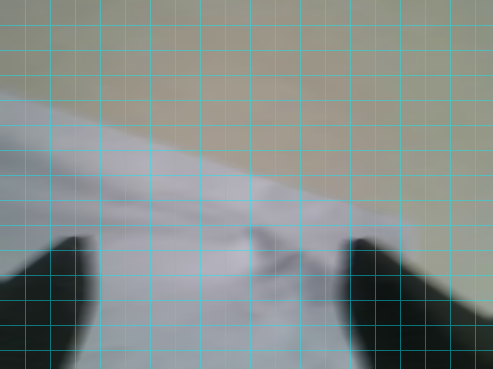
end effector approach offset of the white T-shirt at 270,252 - 8.7 centimeters
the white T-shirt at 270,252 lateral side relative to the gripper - right
